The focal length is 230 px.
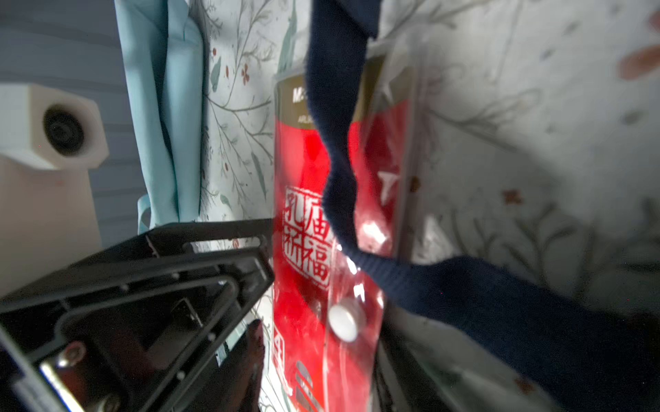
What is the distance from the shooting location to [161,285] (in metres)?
0.08

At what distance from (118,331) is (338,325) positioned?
0.266 ft

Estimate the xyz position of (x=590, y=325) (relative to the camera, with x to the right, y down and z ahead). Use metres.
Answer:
(0.055, 0.024, 0.047)

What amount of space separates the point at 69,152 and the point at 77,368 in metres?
0.09

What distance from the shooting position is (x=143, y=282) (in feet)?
0.27

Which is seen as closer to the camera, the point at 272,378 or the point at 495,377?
the point at 495,377

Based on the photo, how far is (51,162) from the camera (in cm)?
9.9

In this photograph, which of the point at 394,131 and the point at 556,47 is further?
the point at 394,131

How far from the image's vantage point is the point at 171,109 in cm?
20.5

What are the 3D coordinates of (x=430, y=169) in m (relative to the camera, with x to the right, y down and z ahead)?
(0.034, -0.009, 0.070)

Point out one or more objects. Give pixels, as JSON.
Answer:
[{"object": "navy webbing strap", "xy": [335, 149]}]

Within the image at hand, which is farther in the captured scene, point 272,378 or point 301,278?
point 272,378

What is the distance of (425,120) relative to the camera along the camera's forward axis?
6.9cm

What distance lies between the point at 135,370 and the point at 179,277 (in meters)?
0.04

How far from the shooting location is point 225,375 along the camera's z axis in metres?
0.06

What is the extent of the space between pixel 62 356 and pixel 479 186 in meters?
0.13

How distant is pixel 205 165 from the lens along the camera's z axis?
261mm

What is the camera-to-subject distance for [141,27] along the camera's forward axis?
0.17 m
